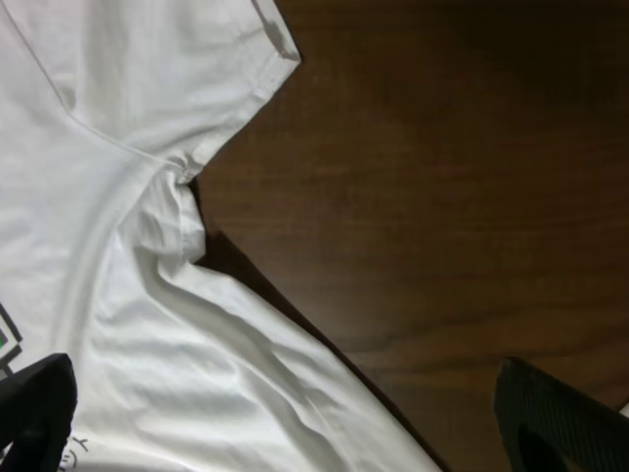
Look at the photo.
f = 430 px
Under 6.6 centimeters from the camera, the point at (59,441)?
no
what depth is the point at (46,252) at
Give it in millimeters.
268 millimeters
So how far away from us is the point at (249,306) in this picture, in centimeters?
24.7 centimeters
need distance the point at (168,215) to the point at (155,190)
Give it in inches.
0.7 inches
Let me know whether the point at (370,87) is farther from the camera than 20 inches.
no
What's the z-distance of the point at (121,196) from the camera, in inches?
10.1 inches
